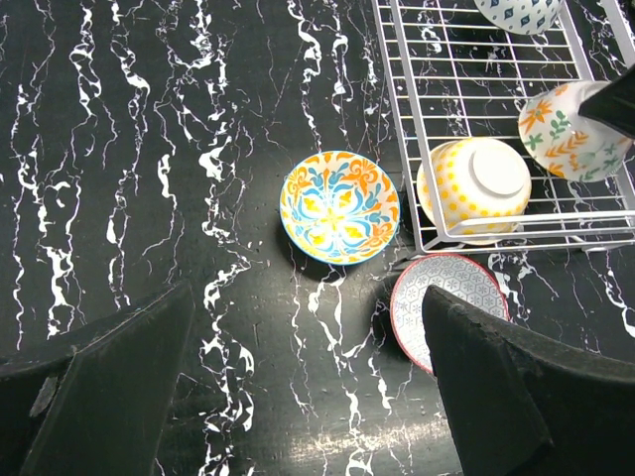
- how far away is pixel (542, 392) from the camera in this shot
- That's 3.0 in.
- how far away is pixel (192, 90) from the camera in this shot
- That's 18.3 in.
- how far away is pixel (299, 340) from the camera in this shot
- That's 15.7 in.
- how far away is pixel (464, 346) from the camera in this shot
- That's 4.4 in.
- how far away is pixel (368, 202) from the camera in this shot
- That's 16.8 in.
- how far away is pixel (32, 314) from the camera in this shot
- That's 14.9 in.
